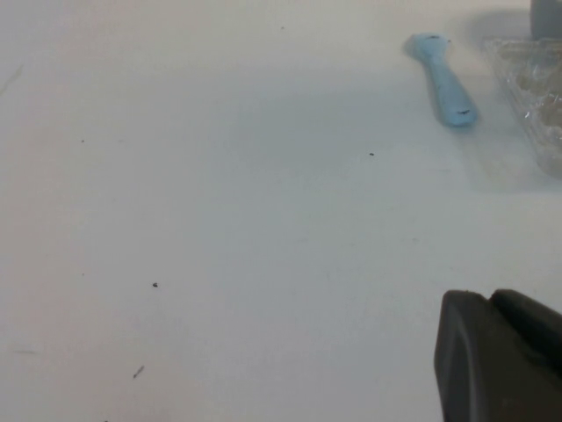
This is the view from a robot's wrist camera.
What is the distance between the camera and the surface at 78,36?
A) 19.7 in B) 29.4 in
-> A
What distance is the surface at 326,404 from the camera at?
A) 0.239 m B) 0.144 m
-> A
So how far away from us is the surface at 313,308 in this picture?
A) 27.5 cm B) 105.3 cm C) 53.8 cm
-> A
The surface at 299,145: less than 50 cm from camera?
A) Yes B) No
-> A
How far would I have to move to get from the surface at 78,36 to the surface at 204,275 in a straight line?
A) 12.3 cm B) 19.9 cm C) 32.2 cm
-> C
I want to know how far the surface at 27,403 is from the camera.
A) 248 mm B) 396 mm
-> A
